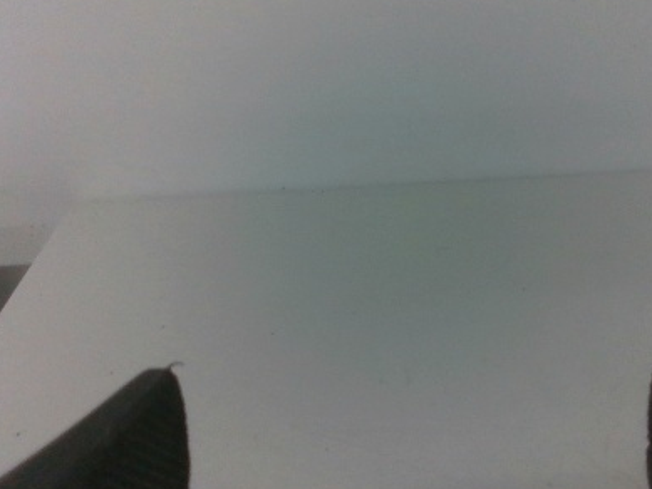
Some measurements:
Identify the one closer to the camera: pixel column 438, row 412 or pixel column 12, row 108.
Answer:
pixel column 438, row 412
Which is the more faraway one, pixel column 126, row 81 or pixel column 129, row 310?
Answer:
pixel column 126, row 81
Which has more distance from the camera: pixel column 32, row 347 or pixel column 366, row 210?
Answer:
pixel column 366, row 210
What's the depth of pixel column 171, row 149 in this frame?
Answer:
around 63.5 cm
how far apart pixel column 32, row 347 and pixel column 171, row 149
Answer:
around 21.7 cm
